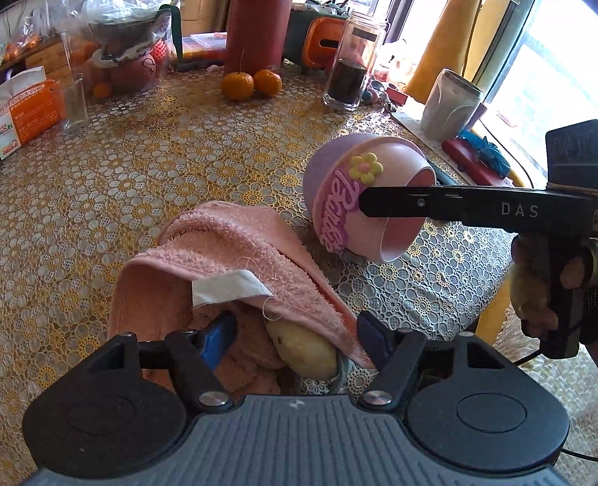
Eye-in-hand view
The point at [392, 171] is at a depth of 16.9 centimetres.
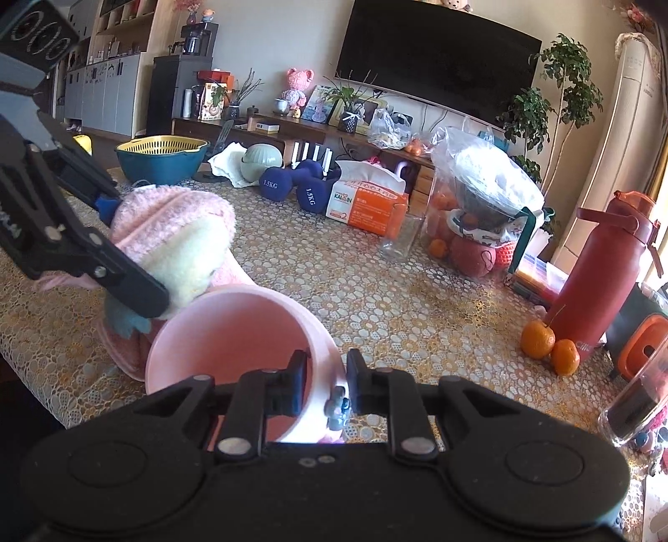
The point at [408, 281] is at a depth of 42.9 centimetres.
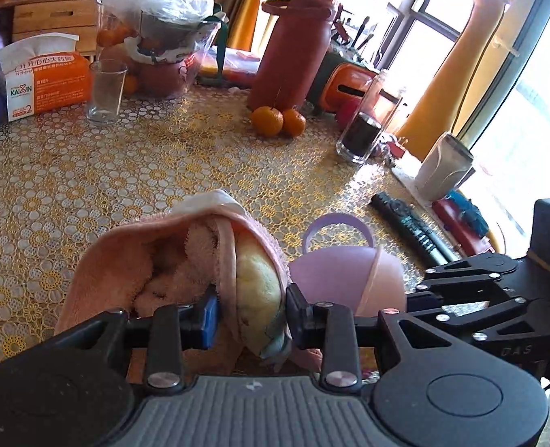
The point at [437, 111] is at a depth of 89.9 centimetres.
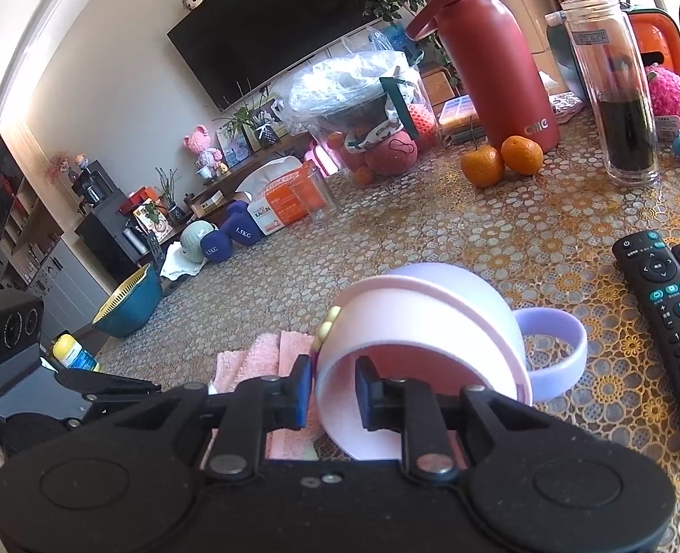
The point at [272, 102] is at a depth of 188.1 centimetres.
